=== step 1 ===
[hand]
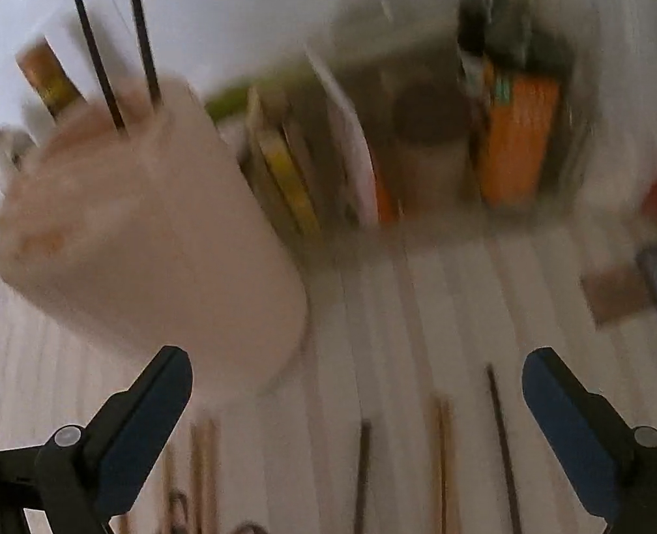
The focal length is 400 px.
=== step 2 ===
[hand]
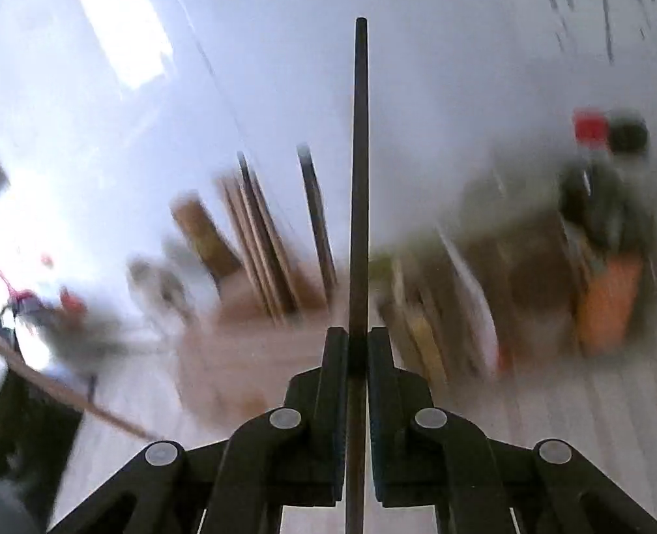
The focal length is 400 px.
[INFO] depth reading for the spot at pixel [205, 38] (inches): 11.3
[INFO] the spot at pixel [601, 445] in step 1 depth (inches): 2.4
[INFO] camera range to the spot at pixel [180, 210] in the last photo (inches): 14.1
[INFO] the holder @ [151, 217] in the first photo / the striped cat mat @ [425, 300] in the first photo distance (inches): 8.6
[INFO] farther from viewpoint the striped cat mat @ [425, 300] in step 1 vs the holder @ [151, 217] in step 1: striped cat mat
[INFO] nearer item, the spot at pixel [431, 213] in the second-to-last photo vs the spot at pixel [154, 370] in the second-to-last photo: spot at pixel [154, 370] in the second-to-last photo
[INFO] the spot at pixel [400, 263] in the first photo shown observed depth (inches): 12.8
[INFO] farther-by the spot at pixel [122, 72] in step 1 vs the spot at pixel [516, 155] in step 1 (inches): 2.3
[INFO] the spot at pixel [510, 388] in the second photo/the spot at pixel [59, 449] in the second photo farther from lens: spot at pixel [59, 449] in the second photo
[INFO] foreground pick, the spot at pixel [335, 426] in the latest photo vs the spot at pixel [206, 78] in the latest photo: spot at pixel [335, 426] in the latest photo
